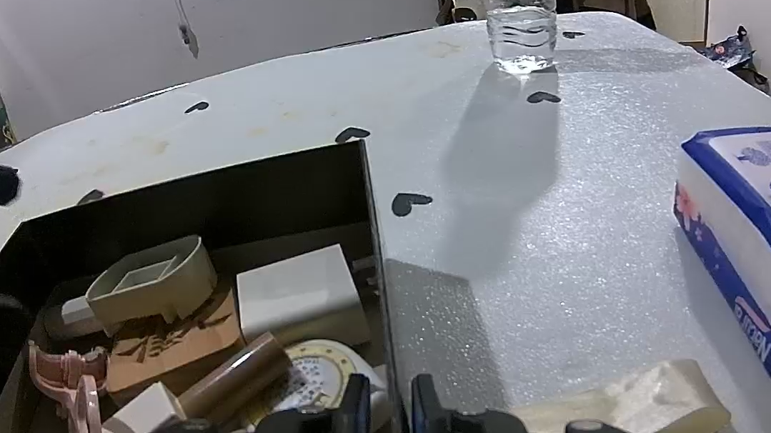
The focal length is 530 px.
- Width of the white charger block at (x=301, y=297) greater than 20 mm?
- yes
